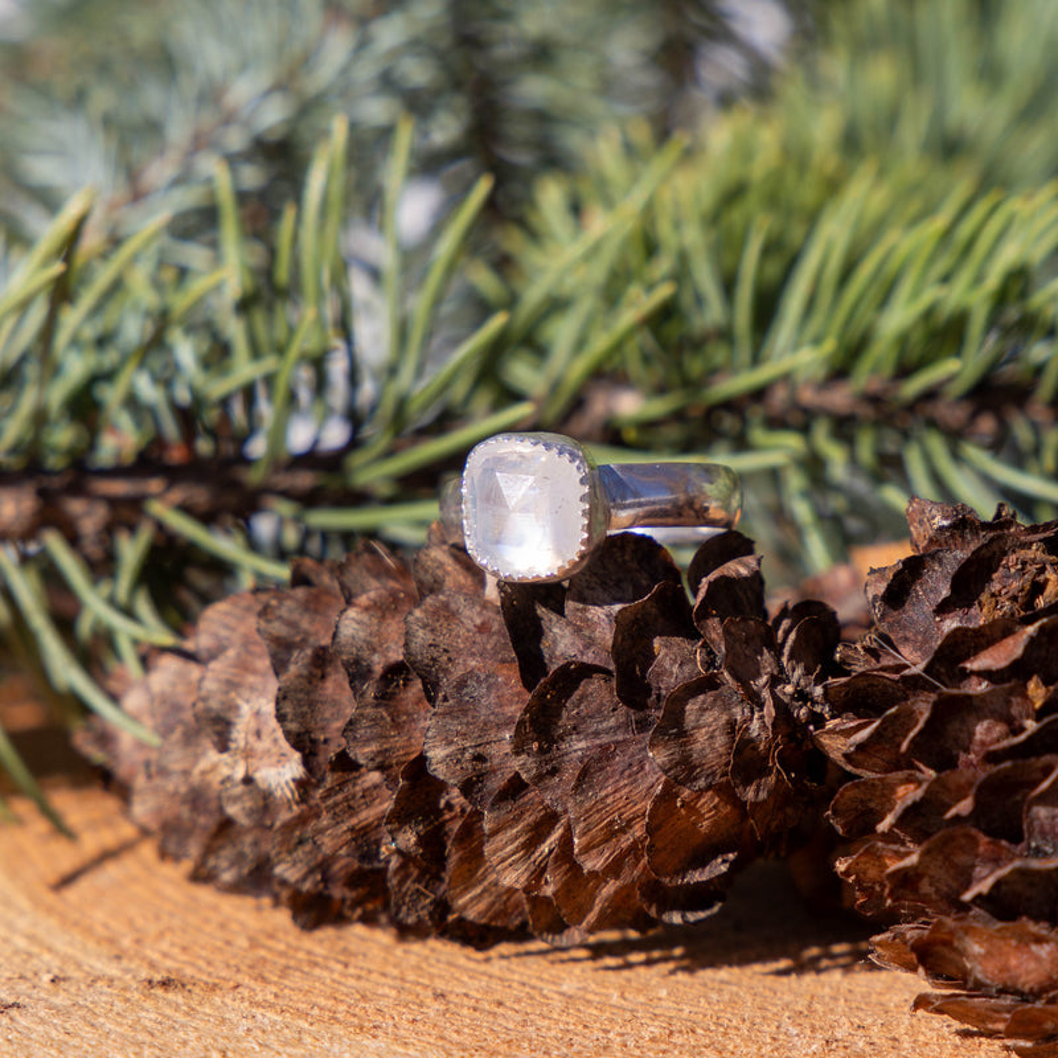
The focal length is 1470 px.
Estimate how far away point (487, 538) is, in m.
0.10
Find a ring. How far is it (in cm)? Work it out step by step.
Location: (573, 503)
Edge pixels: (441, 511), (739, 492)
Span in the image = sqrt((739 - 441)**2 + (511 - 492)**2) = 299 px
True span ~ 2.1 cm
Distance from the camera = focal length * true span / span in the image = 1470 * 2.1 / 299 = 10.3 cm
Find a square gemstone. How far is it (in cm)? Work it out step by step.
Location: (527, 507)
Edge pixels: (517, 434), (533, 579)
Span in the image = sqrt((533 - 517)**2 + (579 - 434)**2) = 146 px
True span ~ 1.0 cm
Distance from the camera = focal length * true span / span in the image = 1470 * 1.0 / 146 = 10.1 cm
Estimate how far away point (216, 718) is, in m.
0.11
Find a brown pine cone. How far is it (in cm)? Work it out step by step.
Location: (488, 742)
Edge pixels: (97, 758), (821, 721)
Span in the image = sqrt((821 - 97)**2 + (758 - 721)**2) = 725 px
True span ~ 5.1 cm
Distance from the camera = focal length * true span / span in the image = 1470 * 5.1 / 725 = 10.3 cm
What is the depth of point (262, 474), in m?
0.13
